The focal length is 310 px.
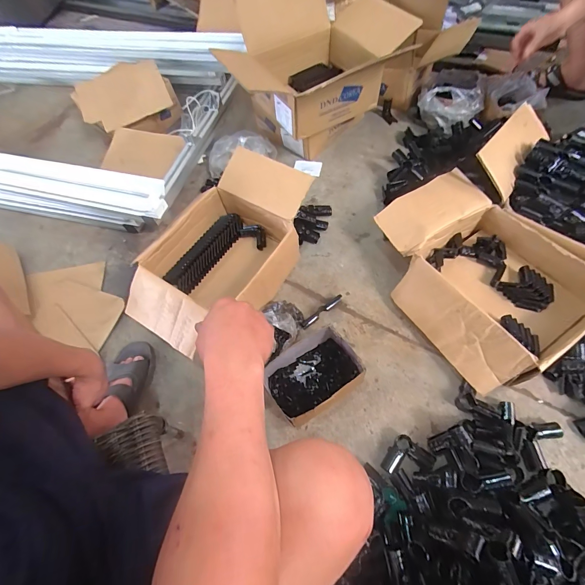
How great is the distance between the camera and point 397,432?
0.68 metres

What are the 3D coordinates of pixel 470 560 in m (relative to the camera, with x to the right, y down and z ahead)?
(0.273, 0.411, 0.482)

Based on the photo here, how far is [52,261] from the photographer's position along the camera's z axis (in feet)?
3.69

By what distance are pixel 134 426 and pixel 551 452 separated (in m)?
0.81

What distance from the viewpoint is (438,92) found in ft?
3.54

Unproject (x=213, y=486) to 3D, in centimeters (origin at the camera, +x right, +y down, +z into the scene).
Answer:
(-6.4, 15.7, 25.4)

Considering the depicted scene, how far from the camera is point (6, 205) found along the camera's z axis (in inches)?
48.74

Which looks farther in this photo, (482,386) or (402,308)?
(402,308)

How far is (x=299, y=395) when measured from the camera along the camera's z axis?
28.64 inches

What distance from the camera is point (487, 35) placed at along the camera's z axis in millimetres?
1360

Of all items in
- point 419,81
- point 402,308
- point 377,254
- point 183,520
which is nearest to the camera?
point 183,520

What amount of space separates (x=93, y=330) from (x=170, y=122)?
95.6 centimetres

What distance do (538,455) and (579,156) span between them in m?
0.68

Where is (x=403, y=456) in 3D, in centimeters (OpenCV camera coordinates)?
(22.6, 33.4, 63.8)

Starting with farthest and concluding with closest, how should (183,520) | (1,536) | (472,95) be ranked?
(472,95) → (1,536) → (183,520)

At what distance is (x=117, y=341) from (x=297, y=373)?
1.729 ft

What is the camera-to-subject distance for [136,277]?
0.82 metres

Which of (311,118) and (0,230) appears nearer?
(311,118)

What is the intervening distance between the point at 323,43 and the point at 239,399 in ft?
3.97

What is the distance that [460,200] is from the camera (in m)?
0.80

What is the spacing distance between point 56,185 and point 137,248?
0.30m

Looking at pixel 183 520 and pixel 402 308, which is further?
pixel 402 308

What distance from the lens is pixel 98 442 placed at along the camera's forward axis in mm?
551
